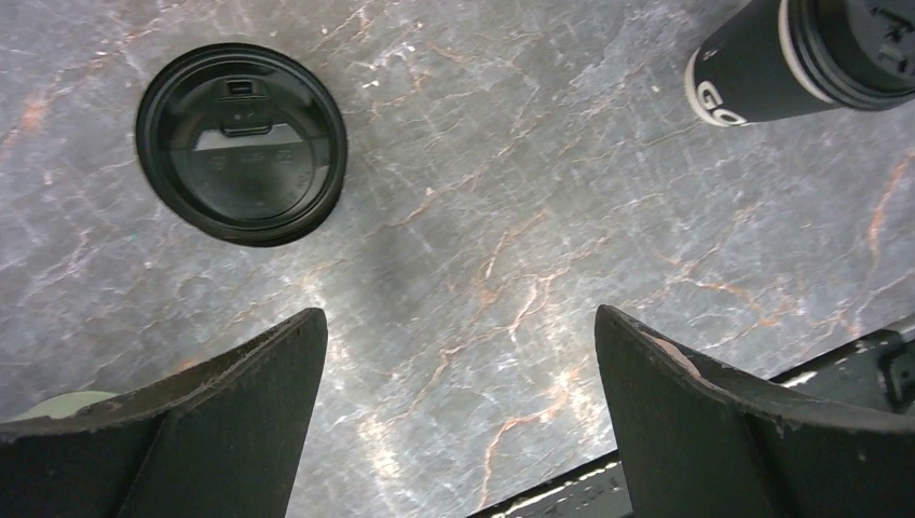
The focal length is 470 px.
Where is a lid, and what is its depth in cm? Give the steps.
Position in the image: (240, 121)
Edge pixels: (241, 44), (241, 243)
Apparent size = 243 - 44 = 199 px
Real size ≈ 9.4 cm
Distance = focal length · real size / apparent size = 470 · 9.4 / 199 = 22.2 cm
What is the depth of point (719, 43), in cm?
27.7
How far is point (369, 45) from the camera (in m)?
0.288
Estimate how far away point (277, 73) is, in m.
0.229
